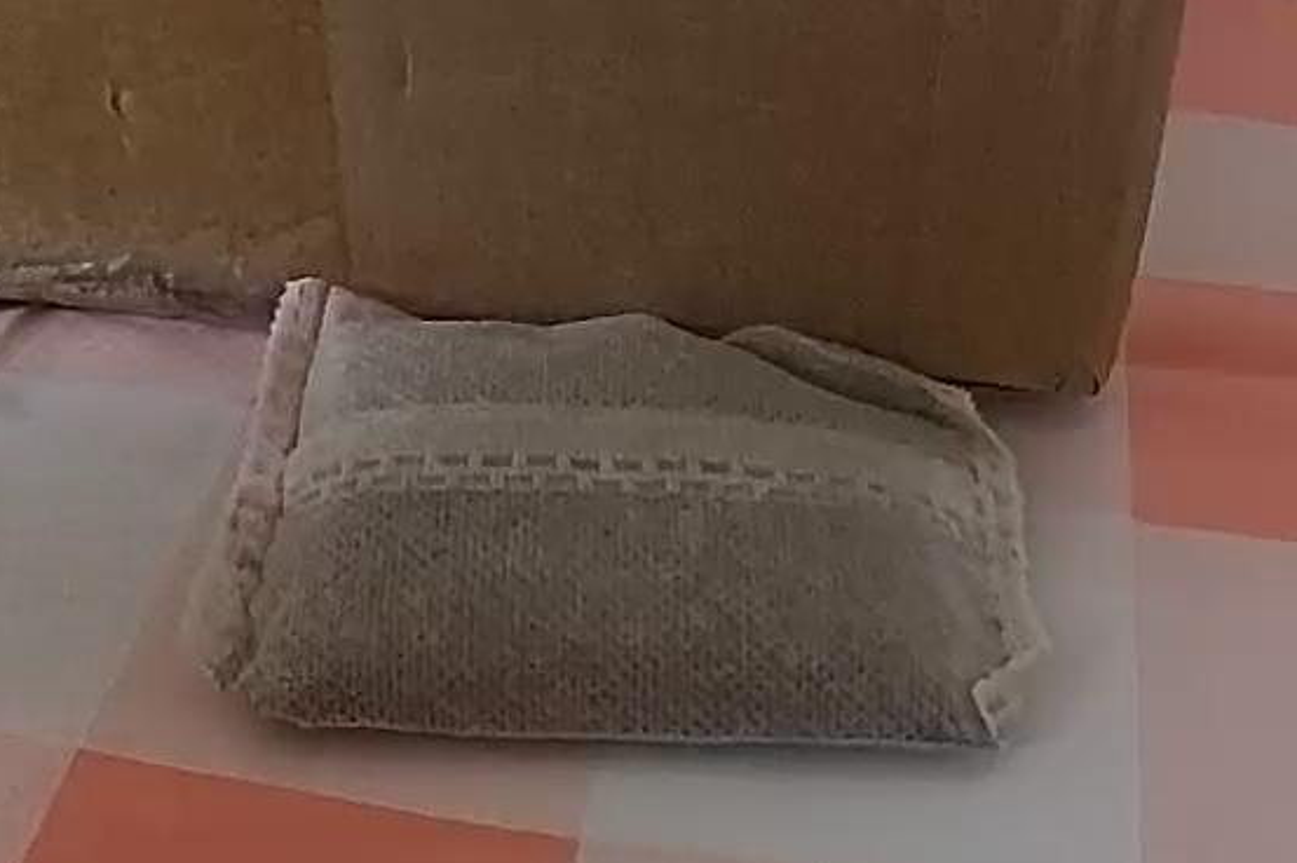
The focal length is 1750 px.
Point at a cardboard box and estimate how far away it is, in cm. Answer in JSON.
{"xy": [385, 62], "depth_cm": 19.1}
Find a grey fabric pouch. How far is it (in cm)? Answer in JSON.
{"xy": [632, 566], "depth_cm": 17.7}
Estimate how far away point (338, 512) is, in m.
0.181
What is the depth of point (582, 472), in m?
0.183
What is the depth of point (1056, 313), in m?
0.200
